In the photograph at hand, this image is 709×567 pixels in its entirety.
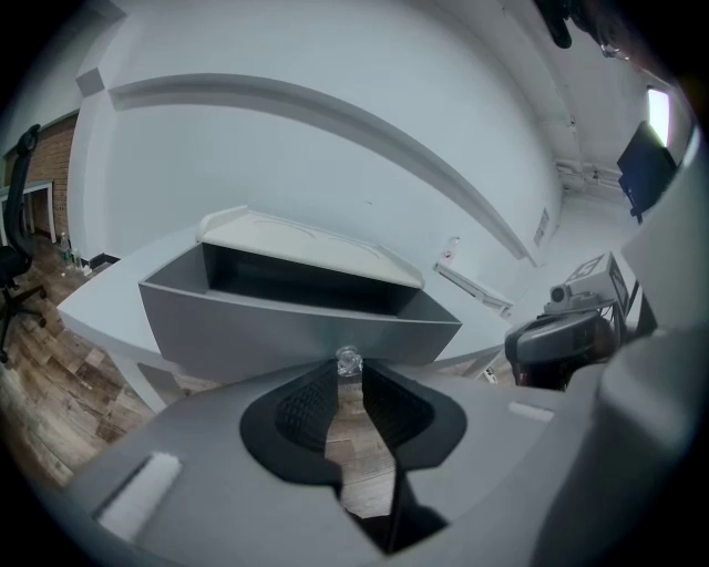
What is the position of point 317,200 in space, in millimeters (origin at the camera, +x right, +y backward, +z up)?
(-229, -984, 513)

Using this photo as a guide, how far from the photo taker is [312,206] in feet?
3.259

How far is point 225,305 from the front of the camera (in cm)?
9.7

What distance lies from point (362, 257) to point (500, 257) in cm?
236.6

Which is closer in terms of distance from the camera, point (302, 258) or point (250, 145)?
point (302, 258)

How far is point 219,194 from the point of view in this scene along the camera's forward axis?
2.598ft

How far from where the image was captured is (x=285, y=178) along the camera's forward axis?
0.870 metres

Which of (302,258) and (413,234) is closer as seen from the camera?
(302,258)

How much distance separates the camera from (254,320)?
0.319ft

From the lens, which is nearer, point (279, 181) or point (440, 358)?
point (440, 358)

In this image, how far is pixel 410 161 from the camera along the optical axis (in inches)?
39.01

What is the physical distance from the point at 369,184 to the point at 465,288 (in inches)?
41.53

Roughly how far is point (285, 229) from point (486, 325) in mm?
504

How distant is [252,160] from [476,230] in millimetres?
1950

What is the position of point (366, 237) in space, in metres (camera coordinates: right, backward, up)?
(0.091, -1.181, 0.321)

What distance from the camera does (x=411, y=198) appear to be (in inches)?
44.21

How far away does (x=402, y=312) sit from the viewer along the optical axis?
0.215m

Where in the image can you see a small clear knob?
(349, 359)
